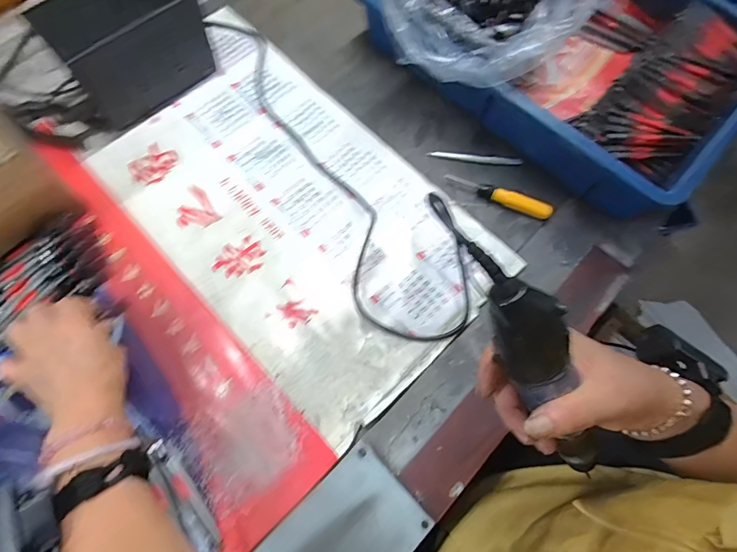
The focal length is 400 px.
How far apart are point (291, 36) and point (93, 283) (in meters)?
0.40

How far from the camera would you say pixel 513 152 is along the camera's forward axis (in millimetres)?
473

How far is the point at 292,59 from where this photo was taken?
1.753 feet

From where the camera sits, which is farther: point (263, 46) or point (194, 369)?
point (263, 46)

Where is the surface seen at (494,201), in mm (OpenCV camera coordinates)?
(144, -84, 455)

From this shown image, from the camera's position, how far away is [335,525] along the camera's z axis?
0.35 m

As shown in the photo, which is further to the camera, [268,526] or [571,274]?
[571,274]

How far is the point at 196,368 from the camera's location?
0.40 m

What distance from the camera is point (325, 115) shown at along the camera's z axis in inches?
19.54

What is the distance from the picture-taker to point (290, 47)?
540 millimetres

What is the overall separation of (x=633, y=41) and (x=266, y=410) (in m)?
0.65

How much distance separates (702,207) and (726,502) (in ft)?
3.57

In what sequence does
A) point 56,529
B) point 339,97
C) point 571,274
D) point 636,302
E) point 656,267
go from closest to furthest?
point 56,529
point 571,274
point 339,97
point 636,302
point 656,267

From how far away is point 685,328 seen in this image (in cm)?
108.2

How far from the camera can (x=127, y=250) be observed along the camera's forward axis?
0.44 m

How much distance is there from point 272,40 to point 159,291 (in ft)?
1.21

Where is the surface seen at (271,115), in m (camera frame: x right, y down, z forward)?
(-0.122, -0.201, 0.500)

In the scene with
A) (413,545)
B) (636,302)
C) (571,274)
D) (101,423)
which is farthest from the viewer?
(636,302)

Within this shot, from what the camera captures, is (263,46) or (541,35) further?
(263,46)

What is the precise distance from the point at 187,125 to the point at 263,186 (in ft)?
0.43

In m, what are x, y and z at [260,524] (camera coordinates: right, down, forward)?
(-0.094, 0.217, 0.348)

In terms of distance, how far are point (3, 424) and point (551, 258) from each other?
570 mm

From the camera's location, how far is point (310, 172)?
0.47 metres
